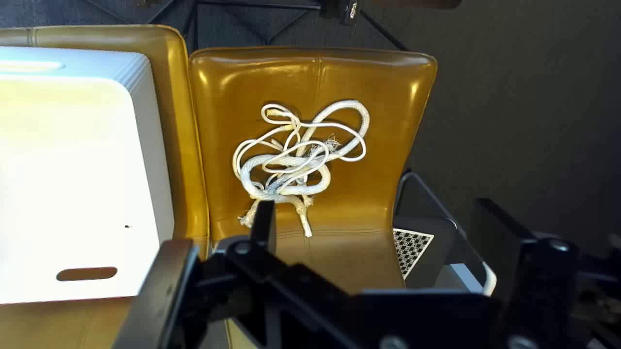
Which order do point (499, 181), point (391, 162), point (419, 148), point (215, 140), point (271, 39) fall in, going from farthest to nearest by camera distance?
point (499, 181) → point (419, 148) → point (271, 39) → point (391, 162) → point (215, 140)

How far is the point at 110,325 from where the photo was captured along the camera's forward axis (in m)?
0.62

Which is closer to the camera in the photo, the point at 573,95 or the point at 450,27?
the point at 450,27

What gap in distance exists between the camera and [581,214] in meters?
2.13

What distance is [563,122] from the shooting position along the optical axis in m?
1.74

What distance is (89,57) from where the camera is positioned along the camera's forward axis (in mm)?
504

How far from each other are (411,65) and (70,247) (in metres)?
0.73

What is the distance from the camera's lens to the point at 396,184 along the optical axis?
0.81 meters

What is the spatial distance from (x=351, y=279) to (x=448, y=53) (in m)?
1.11

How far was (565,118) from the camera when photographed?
1.73 m

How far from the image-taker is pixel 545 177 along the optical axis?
6.266ft

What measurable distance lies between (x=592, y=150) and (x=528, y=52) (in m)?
0.77

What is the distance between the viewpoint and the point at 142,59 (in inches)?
20.80

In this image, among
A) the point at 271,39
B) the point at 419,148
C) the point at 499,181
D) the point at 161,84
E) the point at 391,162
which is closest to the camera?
the point at 161,84

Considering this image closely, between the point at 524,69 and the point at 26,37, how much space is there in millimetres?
1713

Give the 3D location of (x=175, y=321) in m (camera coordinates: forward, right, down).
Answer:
(0.085, -0.032, 0.035)

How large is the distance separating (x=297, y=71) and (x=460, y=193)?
1493 millimetres

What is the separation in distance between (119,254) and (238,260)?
0.67 metres

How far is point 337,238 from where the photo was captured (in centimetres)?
80.9

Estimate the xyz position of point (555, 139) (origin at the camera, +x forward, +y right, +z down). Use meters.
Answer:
(1.781, 1.229, -0.175)

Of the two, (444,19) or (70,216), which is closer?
(70,216)

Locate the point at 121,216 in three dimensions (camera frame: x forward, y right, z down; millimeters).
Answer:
(695, -368, 83)

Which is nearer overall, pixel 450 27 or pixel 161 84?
pixel 161 84
